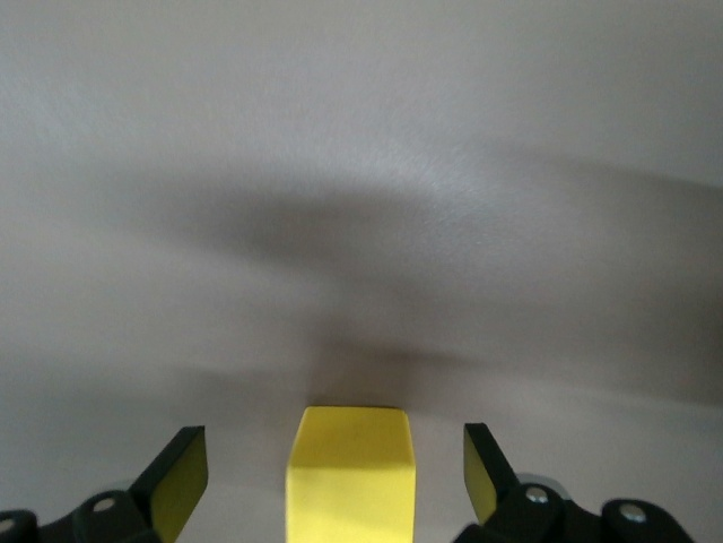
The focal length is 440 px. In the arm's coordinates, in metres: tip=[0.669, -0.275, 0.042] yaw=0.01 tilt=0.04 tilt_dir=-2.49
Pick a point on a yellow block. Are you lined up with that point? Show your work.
Yellow block: at (351, 464)
Spot straight below the gripper: (343, 385)
Error right in the image: about 0.006 m
Error up in the image: about -0.011 m
Image right, in the arm's axes = (cos(yaw), sin(yaw)) = (cos(0.01), sin(0.01)) = (1.000, 0.010)
Image up, in the arm's axes = (-sin(yaw), cos(yaw)) = (-0.010, 1.000)
Move = error right * image right + error up * image up = 0.006 * (1.000, 0.010) + (-0.011) * (-0.010, 1.000) = (0.006, -0.011) m
Goal = tip + move = (0.669, -0.275) + (0.006, -0.011) = (0.675, -0.286) m
Distance to move = sqrt(0.006^2 + (-0.011)^2) = 0.013 m
Lined up (within 0.02 m)? 0.013 < 0.02, so yes
